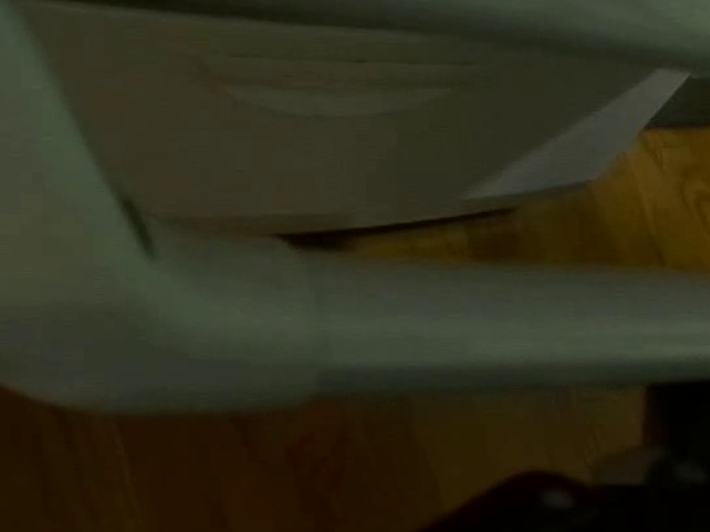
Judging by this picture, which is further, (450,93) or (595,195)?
(595,195)

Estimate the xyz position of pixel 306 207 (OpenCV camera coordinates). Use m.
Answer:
(-0.033, -0.042, 0.711)

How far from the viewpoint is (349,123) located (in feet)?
2.04

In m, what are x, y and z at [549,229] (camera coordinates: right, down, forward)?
(0.196, -0.038, 0.952)

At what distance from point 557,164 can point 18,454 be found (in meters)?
0.46

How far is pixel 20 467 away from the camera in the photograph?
72.8 cm

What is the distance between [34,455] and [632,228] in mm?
607

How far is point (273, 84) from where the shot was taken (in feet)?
1.87

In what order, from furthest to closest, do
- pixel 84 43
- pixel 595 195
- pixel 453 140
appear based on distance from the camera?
pixel 595 195
pixel 453 140
pixel 84 43

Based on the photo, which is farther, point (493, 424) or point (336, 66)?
point (493, 424)

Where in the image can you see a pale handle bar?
[579,326]

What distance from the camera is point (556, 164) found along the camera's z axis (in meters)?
0.77

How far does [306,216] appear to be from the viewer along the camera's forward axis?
72.5 cm

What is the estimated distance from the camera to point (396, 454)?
818mm

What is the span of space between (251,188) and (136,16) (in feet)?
0.59

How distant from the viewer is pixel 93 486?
2.412 feet

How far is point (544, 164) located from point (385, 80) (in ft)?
0.71

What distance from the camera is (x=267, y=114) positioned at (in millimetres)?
595
